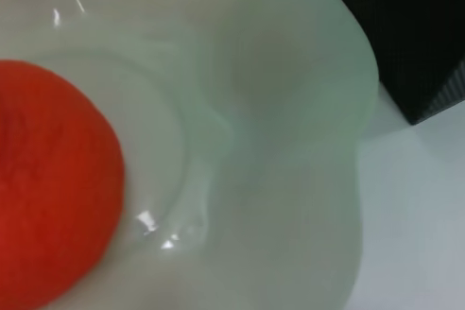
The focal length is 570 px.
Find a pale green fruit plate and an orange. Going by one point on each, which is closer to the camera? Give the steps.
Pale green fruit plate: at (290, 99), depth ≈ 22.2 cm
Orange: at (40, 212), depth ≈ 16.6 cm
Depths: 16.6 < 22.2
Closer: orange
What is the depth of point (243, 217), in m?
0.209
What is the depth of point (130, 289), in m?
0.204
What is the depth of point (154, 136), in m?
0.229
